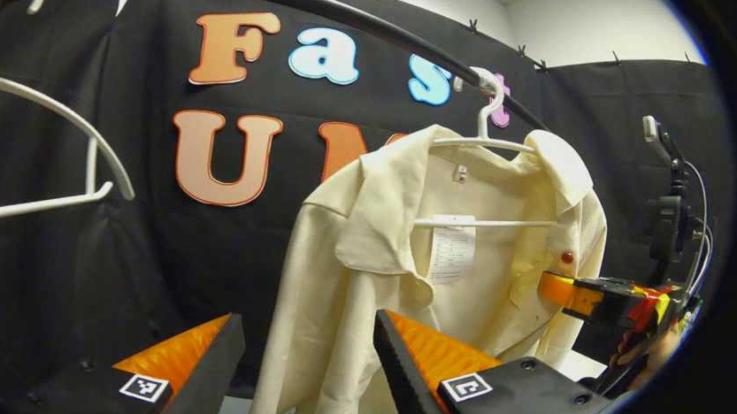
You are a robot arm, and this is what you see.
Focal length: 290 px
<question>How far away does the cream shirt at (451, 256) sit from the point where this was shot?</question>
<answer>I'd say 297 mm.</answer>
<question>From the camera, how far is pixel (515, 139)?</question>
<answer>Estimated at 1174 mm.</answer>
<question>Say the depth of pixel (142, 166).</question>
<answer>I'd estimate 697 mm.</answer>
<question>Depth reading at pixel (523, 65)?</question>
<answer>Somewhere near 1201 mm.</answer>
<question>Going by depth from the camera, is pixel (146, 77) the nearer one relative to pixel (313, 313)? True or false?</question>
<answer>false</answer>
